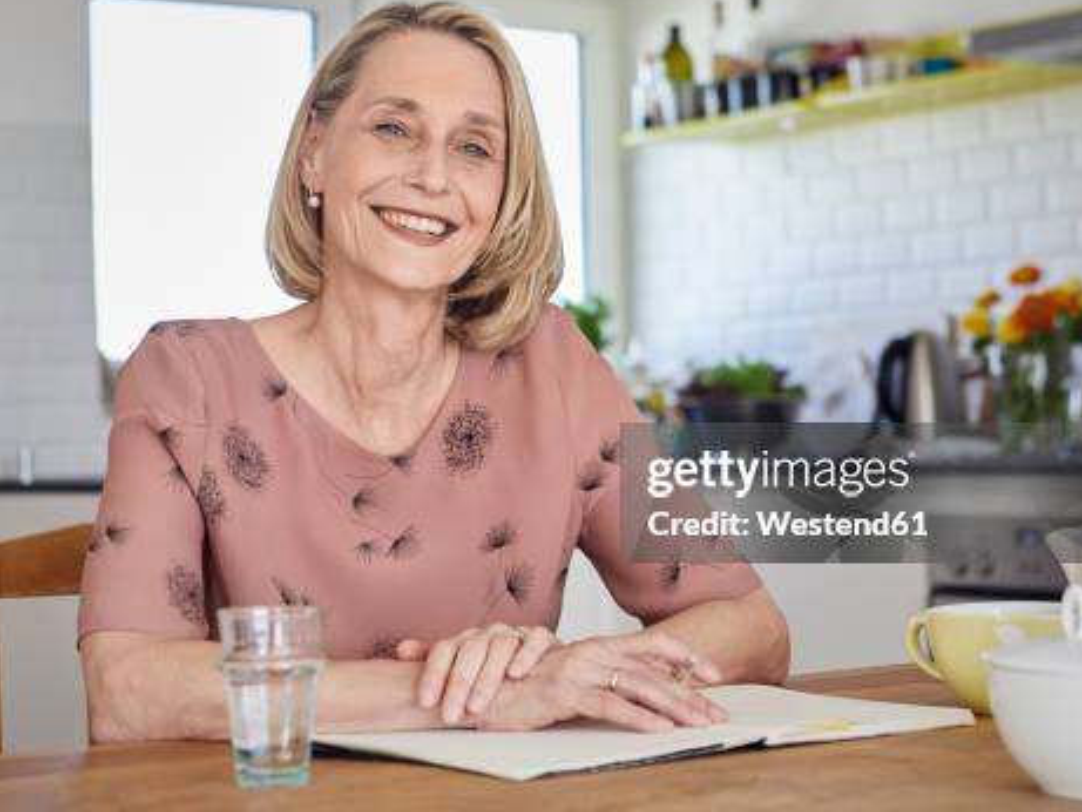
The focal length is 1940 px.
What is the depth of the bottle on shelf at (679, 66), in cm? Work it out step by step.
Edge pixels: (671, 23), (688, 119)
True size: about 28.9 cm
Apparent size = sqrt((688 - 671)^2 + (119 - 23)^2) = 97 px
Distance from the camera = focal length * true size / apparent size = 1940 * 28.9 / 97 = 578.0 cm
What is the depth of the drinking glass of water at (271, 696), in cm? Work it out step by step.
Edge pixels: (268, 605), (279, 787)
True size: about 10.5 cm
Apparent size = sqrt((279 - 268)^2 + (787 - 605)^2) = 182 px
Distance from the camera = focal length * true size / apparent size = 1940 * 10.5 / 182 = 111.9 cm
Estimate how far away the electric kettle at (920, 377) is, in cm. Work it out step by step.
Edge pixels: (920, 330), (920, 425)
True size: about 21.8 cm
Apparent size = 425 - 330 = 95 px
Distance from the camera = focal length * true size / apparent size = 1940 * 21.8 / 95 = 445.2 cm
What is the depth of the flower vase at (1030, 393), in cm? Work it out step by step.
Edge pixels: (1054, 337), (1048, 447)
True size: about 24.8 cm
Apparent size = sqrt((1054 - 1048)^2 + (447 - 337)^2) = 110 px
Distance from the camera = focal length * true size / apparent size = 1940 * 24.8 / 110 = 437.4 cm
